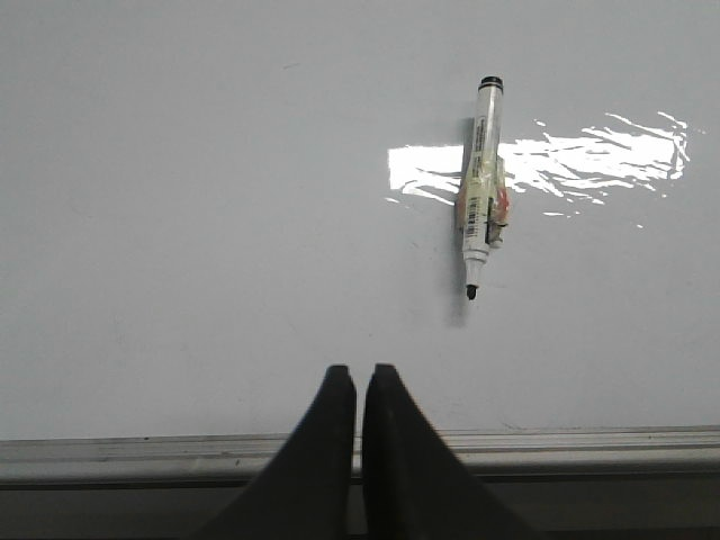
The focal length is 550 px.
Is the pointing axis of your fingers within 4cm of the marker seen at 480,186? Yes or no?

no

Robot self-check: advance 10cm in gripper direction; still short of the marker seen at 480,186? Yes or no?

yes

